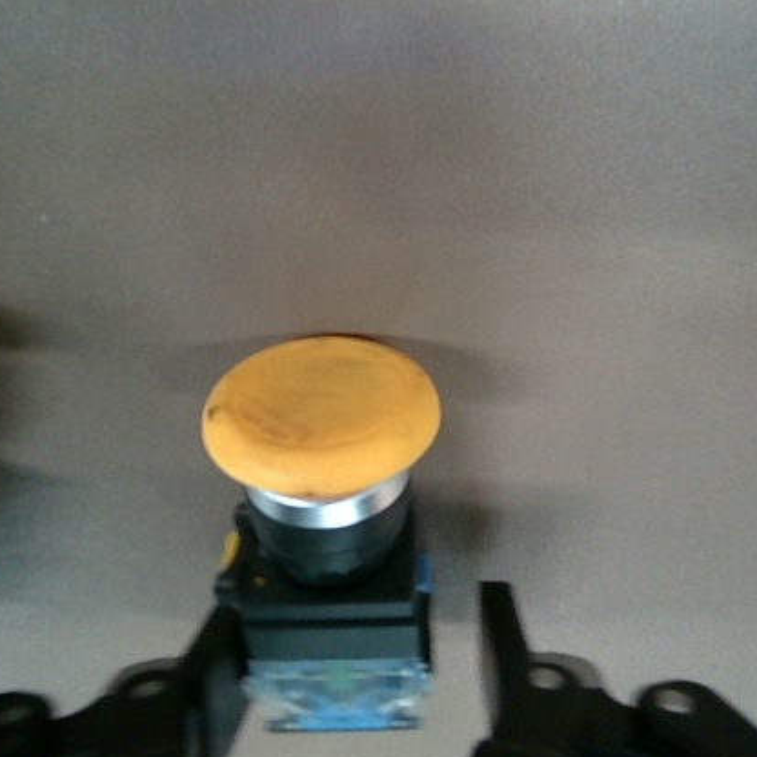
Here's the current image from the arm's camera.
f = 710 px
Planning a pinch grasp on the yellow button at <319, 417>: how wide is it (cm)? Best guess: 3.8 cm.
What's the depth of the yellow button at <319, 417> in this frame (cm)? The camera is 11.2 cm from the yellow button at <319, 417>.
